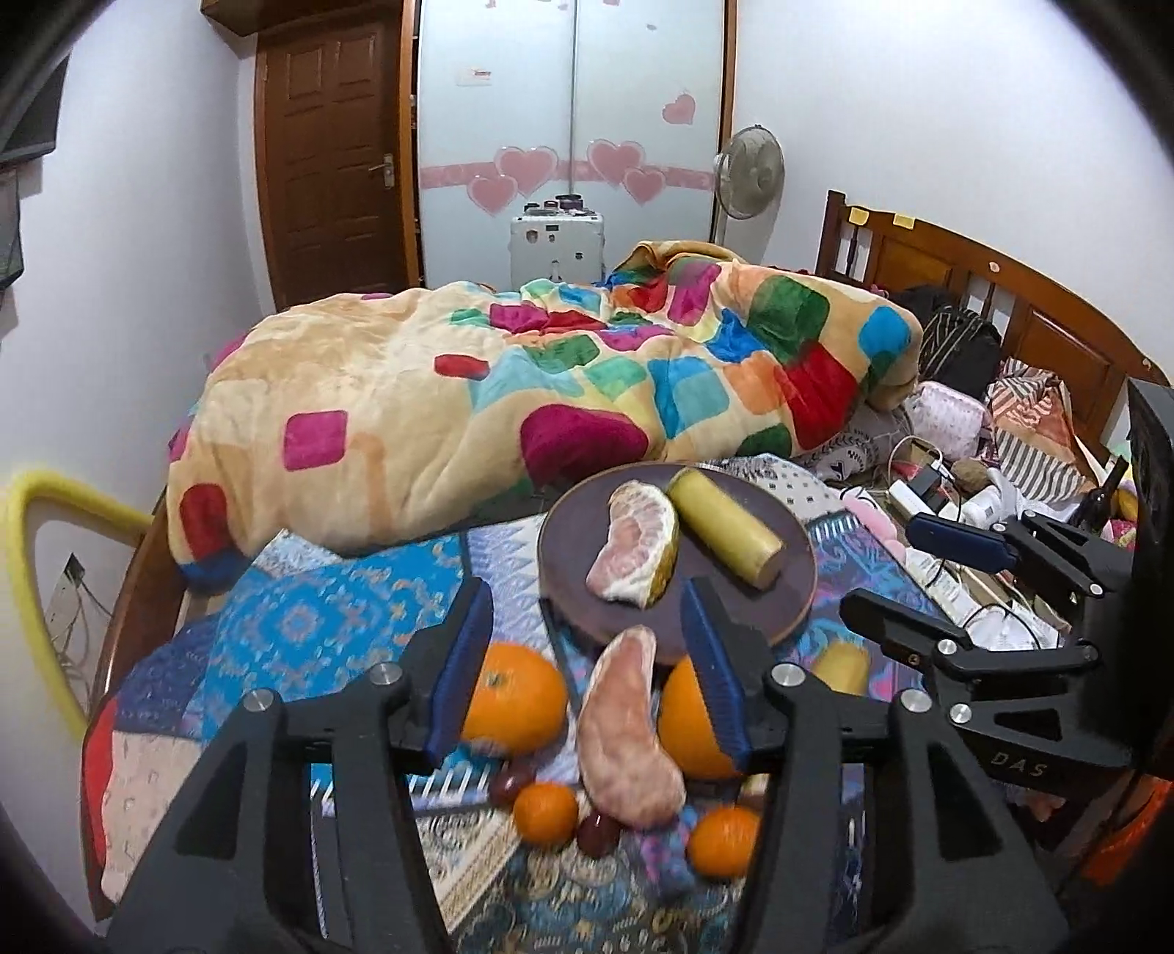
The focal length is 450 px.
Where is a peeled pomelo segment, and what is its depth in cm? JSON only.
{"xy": [633, 564], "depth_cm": 28.7}
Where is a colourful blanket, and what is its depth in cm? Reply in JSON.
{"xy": [360, 422], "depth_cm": 50.6}
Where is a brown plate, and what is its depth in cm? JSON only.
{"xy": [572, 538], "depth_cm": 32.3}
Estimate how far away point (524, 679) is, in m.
0.199
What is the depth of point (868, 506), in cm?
58.8
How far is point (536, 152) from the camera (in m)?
1.609
